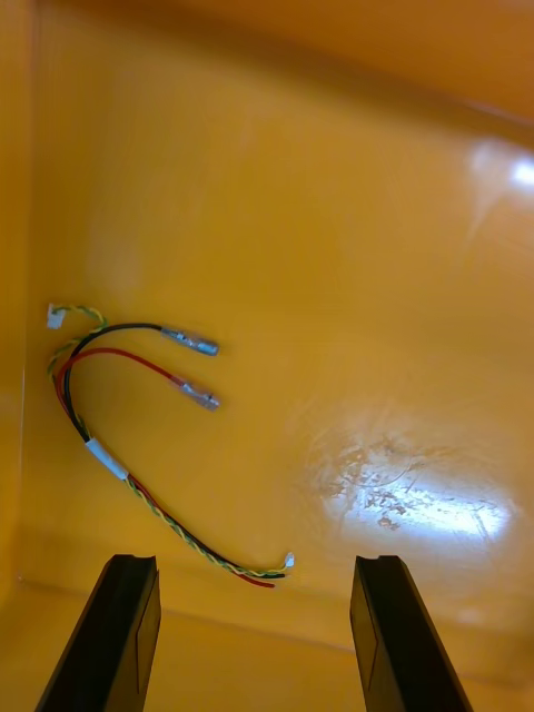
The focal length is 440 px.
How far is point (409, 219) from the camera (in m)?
0.145
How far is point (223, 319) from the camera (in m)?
0.164
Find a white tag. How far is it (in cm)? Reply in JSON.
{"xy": [94, 446], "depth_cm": 18.6}
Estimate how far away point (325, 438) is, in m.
0.185
